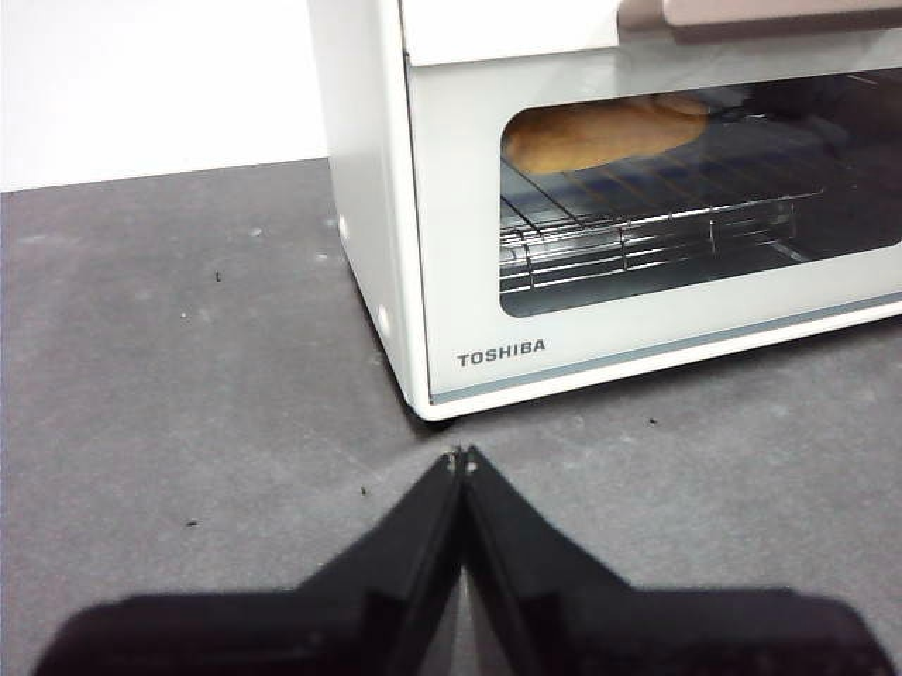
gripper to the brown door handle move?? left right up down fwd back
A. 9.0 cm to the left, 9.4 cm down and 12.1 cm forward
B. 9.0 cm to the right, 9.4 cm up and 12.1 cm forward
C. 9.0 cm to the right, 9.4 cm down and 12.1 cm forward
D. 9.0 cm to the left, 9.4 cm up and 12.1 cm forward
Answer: B
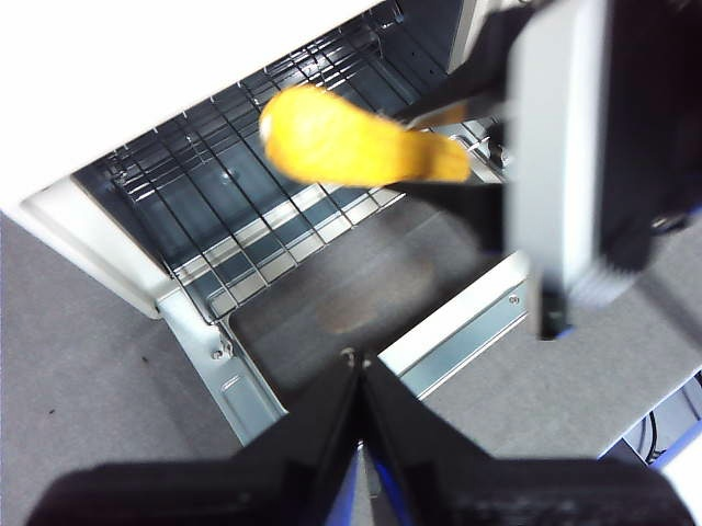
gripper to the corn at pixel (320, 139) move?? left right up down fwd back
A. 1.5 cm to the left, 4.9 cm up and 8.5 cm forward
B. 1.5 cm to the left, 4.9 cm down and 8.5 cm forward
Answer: A
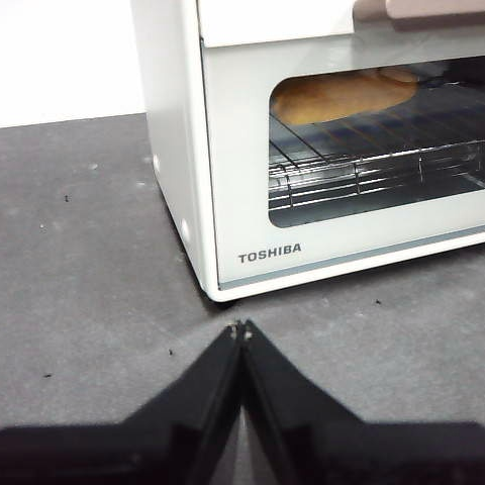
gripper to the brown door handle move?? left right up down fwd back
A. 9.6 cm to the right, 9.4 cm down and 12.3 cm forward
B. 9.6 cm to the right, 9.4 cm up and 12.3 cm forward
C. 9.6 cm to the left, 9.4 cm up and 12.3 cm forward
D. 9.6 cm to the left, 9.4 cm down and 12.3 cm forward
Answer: B
